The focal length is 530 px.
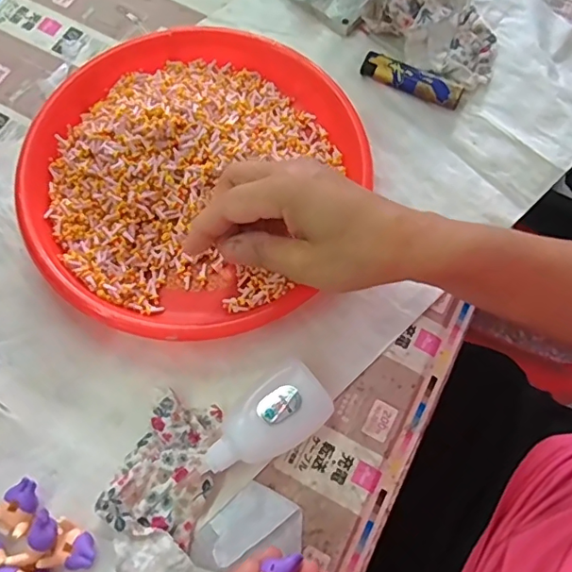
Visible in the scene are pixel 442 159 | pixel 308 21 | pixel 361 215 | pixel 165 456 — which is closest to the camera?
pixel 361 215

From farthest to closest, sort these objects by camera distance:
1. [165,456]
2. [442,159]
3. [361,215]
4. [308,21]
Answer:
[308,21]
[442,159]
[165,456]
[361,215]

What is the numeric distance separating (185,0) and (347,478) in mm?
399

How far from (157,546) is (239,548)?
0.05m

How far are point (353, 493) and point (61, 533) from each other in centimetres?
17.1

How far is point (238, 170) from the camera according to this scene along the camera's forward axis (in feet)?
1.04

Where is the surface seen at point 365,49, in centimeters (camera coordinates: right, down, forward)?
(6.5, -19.2, 43.5)

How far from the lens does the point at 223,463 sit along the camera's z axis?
0.31 m

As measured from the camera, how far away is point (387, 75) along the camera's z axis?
417 mm

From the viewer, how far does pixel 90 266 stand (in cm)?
34.9

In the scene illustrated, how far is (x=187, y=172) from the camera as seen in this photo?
14.44 inches

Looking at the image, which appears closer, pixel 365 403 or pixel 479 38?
pixel 365 403

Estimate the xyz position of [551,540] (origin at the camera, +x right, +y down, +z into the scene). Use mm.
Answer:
(168, 161, 338)

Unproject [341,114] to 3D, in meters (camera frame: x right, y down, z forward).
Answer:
(0.040, -0.125, 0.390)

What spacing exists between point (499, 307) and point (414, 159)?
13.4cm

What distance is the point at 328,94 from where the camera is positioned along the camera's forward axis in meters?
0.39

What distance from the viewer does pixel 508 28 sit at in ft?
1.43

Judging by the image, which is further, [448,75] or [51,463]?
[448,75]

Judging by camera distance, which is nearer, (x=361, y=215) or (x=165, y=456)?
(x=361, y=215)

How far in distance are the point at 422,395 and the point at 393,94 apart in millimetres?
233

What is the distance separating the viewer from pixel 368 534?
12.81 inches

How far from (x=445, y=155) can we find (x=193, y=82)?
0.642ft

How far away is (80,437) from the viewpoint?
1.090ft
